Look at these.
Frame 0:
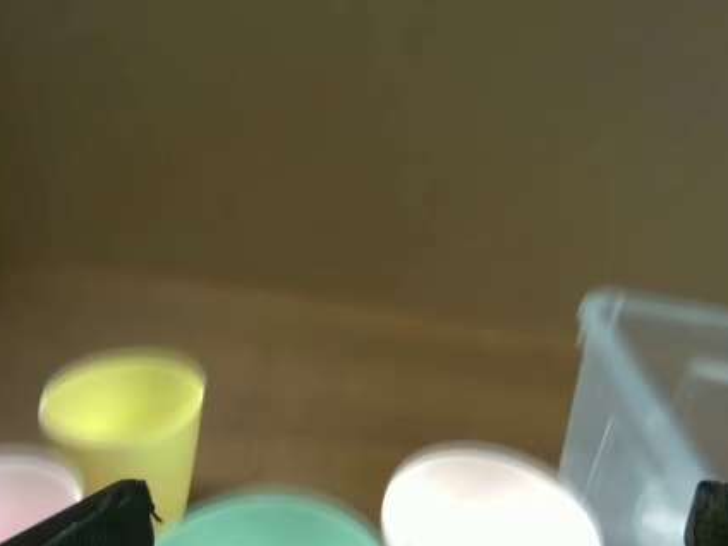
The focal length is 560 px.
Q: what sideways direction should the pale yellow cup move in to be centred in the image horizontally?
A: Right
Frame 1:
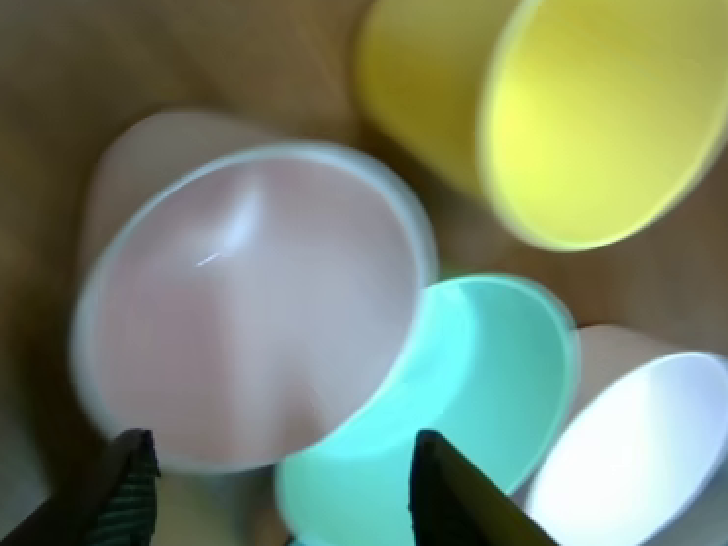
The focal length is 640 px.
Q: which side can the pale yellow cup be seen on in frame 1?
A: Right
